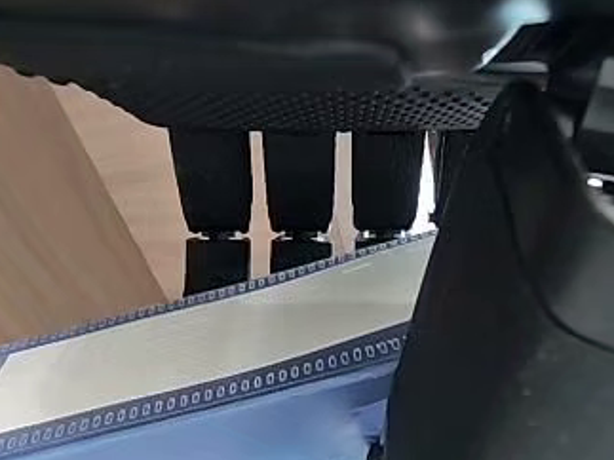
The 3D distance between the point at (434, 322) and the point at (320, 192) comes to 8.5 cm.
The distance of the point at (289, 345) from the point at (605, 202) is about 7.0 cm.
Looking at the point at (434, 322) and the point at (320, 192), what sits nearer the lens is the point at (434, 322).
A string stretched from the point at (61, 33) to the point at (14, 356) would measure 11.2 cm.
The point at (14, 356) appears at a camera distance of 14.7 cm.
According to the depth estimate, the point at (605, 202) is 5.0 cm from the camera.
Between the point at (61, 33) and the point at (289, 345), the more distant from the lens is the point at (289, 345).
